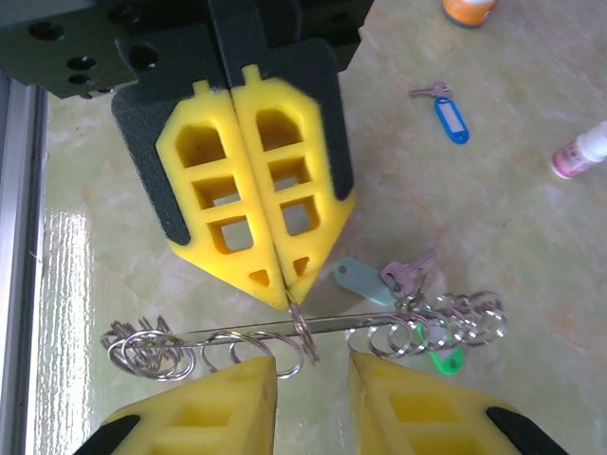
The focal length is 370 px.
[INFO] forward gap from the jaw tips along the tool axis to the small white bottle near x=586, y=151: 23.4cm
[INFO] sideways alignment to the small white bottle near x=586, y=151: 23.1cm to the right
